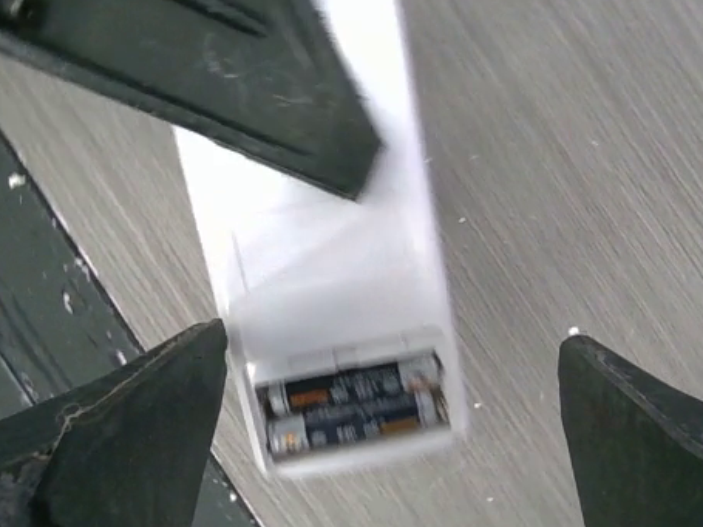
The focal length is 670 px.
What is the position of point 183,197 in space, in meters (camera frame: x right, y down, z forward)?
(-0.085, -0.034, 0.347)

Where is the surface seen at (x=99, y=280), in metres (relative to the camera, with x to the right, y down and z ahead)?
(-0.128, 0.009, 0.351)

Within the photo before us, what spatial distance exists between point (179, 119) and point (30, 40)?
2.8cm

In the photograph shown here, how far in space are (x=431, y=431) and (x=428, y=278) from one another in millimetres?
39

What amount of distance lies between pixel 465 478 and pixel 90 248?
0.739 ft

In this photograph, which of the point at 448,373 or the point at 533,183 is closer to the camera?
the point at 448,373

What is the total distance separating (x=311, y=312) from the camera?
154 millimetres

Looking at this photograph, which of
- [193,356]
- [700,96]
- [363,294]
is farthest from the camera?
[700,96]

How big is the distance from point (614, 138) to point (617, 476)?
0.862 feet

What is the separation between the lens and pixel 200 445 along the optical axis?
0.14m

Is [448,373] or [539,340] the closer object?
[448,373]

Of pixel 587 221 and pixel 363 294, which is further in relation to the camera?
pixel 587 221

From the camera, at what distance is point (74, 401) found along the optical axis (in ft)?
0.34

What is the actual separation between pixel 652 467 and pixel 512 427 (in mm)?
256

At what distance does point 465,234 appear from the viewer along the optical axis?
1.107 ft

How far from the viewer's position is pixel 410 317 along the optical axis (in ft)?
0.51

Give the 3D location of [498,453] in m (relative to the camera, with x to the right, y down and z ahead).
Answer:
(0.076, 0.098, 0.338)

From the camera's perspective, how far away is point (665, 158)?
12.98 inches

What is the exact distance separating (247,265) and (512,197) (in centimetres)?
21.4

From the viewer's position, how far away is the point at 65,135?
351mm

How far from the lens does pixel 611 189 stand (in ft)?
1.09

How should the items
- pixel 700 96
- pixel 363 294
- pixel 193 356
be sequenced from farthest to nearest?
pixel 700 96 → pixel 363 294 → pixel 193 356

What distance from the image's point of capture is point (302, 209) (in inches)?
5.89
